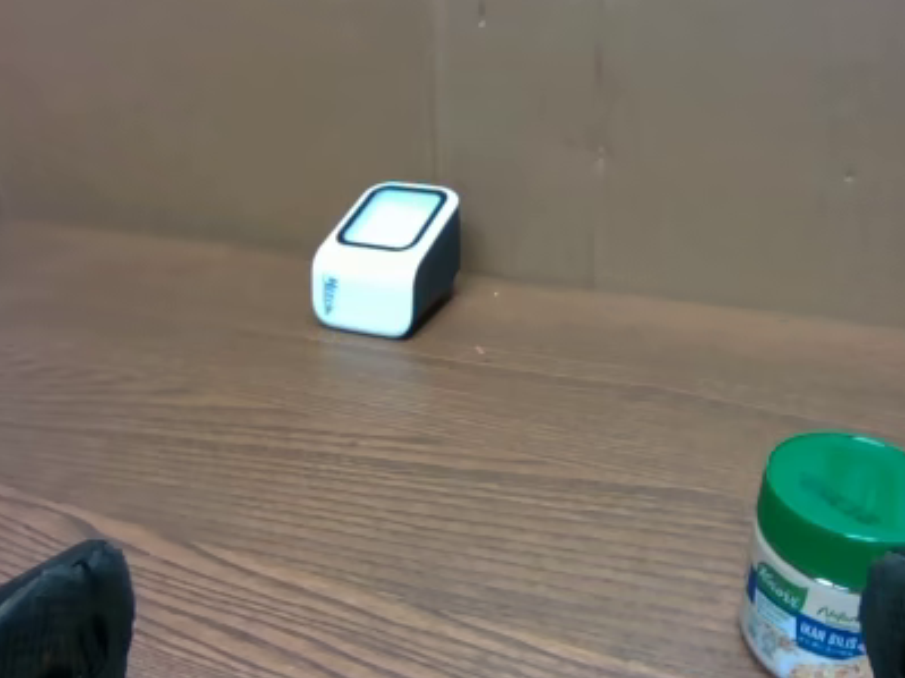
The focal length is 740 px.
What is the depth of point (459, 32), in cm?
60.1
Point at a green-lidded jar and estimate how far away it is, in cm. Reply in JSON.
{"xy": [842, 563], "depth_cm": 24.8}
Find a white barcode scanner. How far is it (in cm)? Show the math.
Location: (384, 259)
Endpoints: (311, 260), (459, 260)
Span in pixels = 459 - 311 = 148 px
Actual span ≈ 11.8 cm
Distance = focal length · actual span / span in pixels = 740 · 11.8 / 148 = 59.0 cm
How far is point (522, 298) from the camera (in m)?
0.63
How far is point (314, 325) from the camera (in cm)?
58.6
